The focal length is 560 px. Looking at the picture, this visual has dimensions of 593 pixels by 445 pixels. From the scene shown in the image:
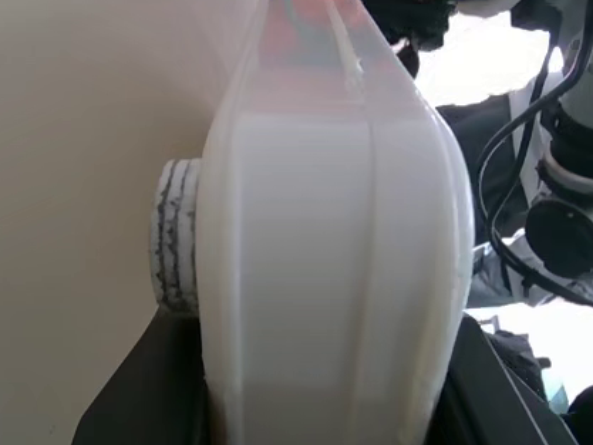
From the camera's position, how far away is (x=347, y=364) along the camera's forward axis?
0.06 meters

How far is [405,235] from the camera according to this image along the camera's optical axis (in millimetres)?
57

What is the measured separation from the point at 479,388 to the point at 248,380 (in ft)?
0.08

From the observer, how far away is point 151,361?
0.07m

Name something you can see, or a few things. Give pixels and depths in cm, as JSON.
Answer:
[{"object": "box", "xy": [339, 339], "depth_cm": 5.8}]

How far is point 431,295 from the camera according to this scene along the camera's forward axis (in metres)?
0.06

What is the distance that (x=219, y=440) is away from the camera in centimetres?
6.3

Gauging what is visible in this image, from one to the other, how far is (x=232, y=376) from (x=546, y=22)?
0.894 ft

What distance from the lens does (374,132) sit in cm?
6.1

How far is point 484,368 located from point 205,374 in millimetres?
32

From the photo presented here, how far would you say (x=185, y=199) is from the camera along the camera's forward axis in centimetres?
6.6

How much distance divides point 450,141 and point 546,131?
1.027ft

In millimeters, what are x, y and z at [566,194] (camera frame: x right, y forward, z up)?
(165, 357, 17)

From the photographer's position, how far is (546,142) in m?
0.35

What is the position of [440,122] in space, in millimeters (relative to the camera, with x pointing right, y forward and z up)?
(16, 66, 11)
